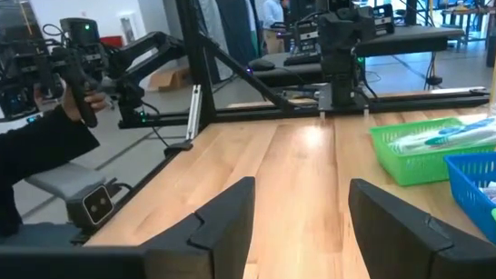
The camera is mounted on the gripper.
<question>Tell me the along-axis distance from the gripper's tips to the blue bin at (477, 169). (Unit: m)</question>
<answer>0.239 m.</answer>
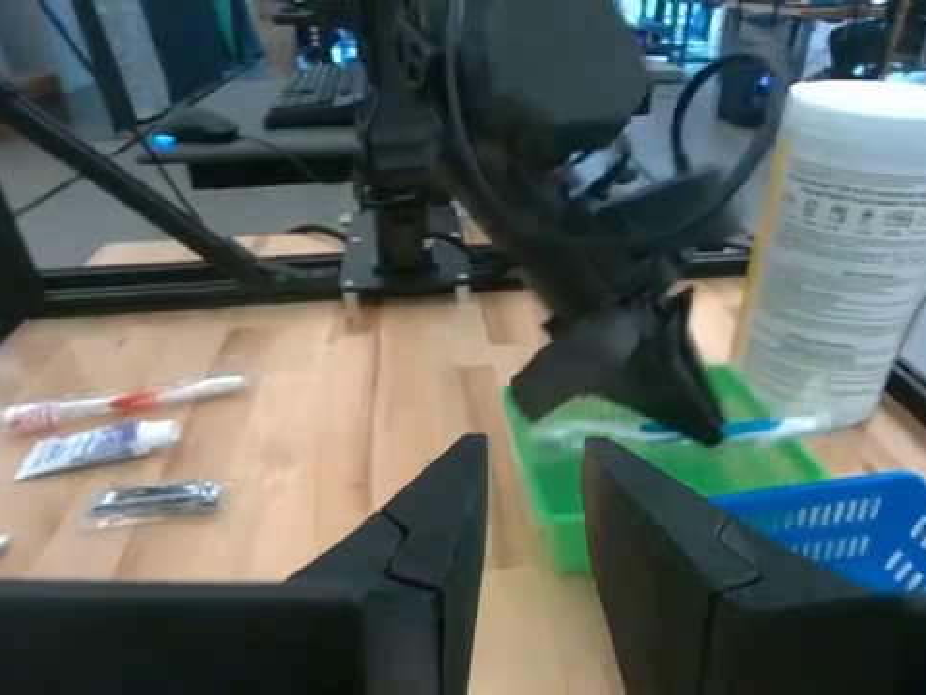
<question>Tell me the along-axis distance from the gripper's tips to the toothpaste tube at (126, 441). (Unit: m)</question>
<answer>0.268 m.</answer>
